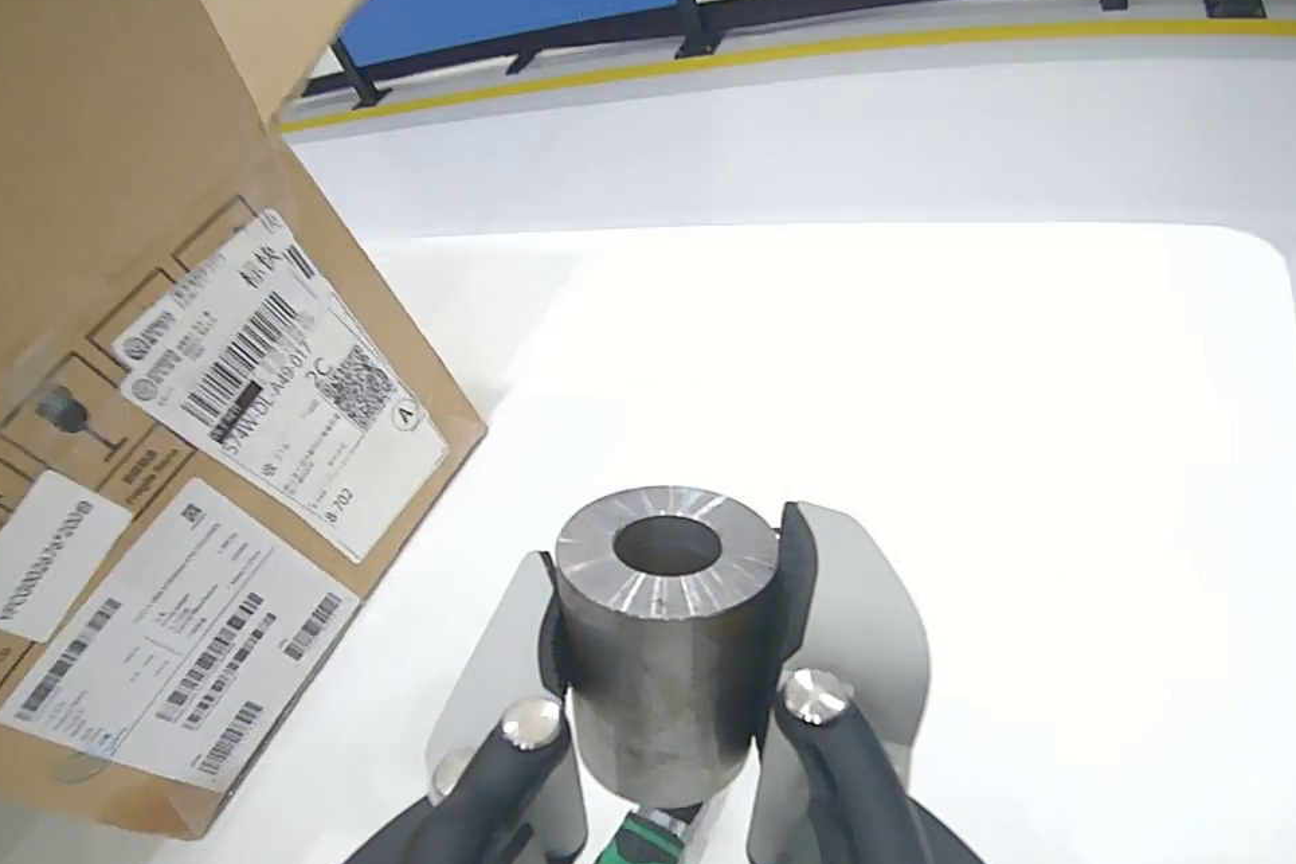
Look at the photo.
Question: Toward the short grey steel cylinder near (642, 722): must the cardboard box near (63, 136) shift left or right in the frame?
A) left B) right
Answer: B

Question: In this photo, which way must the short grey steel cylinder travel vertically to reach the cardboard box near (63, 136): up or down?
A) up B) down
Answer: A

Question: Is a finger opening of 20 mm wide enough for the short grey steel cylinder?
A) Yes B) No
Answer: B

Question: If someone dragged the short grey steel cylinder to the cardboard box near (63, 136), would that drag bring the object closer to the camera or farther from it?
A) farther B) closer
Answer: A

